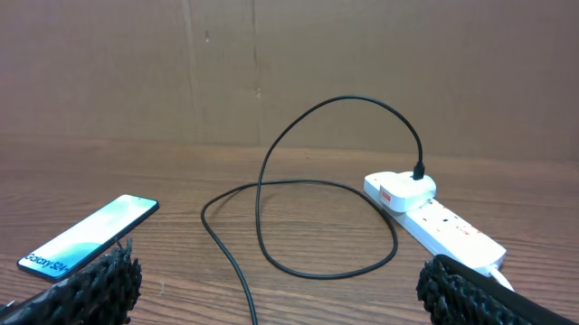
In a list sorted by increasing x-coordinate, would an object exactly at the image centre come after or before the white power strip?
a: before
b: after
a
Is it untrue that the phone is not right of the white power strip?
a: yes
b: no
b
Suppose the photo fades out column by column, beginning on the left. Is the phone gone before the middle of the picture?
a: yes
b: no
a
